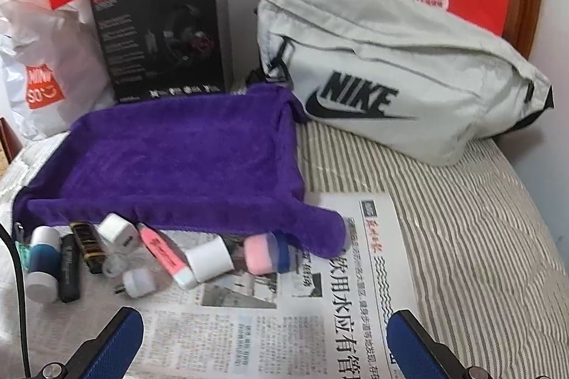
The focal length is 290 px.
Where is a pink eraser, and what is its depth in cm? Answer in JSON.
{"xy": [258, 255], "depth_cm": 22.8}
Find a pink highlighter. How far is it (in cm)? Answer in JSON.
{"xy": [154, 242], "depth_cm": 24.5}
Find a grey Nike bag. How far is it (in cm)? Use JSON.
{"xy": [387, 68], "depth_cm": 26.6}
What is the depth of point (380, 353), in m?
0.184
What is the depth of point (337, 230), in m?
0.230
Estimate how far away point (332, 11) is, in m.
0.273
